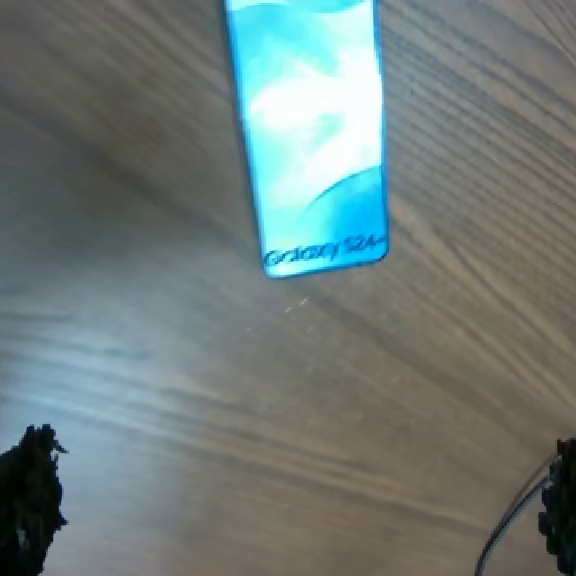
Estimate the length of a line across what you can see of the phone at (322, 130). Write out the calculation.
Physical span ≈ 7.5 cm
Endpoints: (245, 140), (383, 123)
Apparent span = sqrt((383 - 245)^2 + (140 - 123)^2) = 139 px
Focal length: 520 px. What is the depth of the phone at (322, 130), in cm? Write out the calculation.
Depth = focal length * physical span / apparent span = 520 * 7.5 / 139 = 28.1 cm
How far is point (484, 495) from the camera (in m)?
0.418
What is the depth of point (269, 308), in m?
0.317
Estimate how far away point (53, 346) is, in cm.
30.0
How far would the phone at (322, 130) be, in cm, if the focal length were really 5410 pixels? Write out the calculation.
Depth = focal length * physical span / apparent span = 5410 * 7.5 / 139 = 291.9 cm
